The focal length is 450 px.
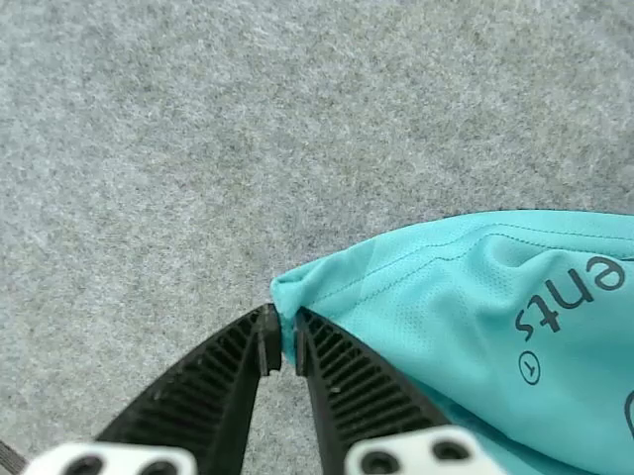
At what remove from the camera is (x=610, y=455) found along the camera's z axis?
0.474 ft

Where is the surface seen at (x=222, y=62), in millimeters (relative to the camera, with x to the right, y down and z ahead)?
(-34, -70, 186)

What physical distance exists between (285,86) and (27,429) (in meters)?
0.195

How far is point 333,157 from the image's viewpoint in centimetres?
18.4

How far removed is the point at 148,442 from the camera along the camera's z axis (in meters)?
0.079

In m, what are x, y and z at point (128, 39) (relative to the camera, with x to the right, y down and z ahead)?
(-0.074, -0.081, 0.189)

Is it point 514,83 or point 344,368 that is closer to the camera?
point 344,368

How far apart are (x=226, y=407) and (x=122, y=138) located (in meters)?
0.142

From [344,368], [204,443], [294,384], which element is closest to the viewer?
[204,443]

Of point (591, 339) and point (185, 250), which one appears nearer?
point (591, 339)

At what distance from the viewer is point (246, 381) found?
0.105 m

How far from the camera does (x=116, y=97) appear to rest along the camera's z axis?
0.192 meters

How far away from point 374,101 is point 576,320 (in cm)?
10.6

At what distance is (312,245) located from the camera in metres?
0.189

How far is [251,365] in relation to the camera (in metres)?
0.113

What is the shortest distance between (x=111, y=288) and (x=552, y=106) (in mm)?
196

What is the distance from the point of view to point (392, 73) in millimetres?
179

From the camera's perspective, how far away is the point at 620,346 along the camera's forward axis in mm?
145

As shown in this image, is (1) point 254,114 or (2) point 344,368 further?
(1) point 254,114

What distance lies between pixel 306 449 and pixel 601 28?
0.676 ft

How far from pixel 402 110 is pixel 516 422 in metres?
0.119

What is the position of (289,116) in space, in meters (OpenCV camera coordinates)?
(-0.007, -0.047, 0.185)

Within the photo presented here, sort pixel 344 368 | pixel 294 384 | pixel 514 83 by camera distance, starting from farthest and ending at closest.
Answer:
pixel 294 384 → pixel 514 83 → pixel 344 368
